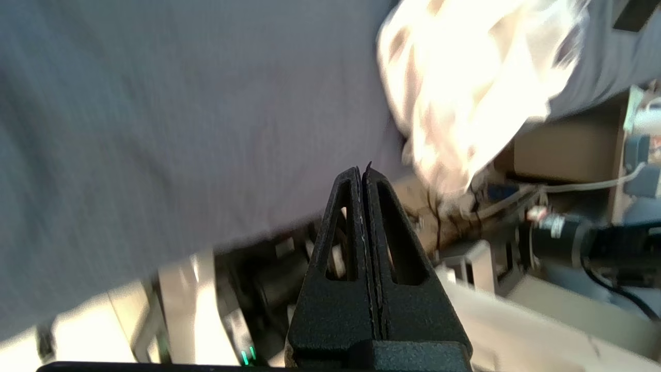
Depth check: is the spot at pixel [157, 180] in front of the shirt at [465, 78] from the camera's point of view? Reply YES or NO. YES.
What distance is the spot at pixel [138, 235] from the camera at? About 18.8 cm.
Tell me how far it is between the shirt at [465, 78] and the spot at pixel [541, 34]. About 7.4 cm.
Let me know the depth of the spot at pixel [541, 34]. About 27.9 cm.
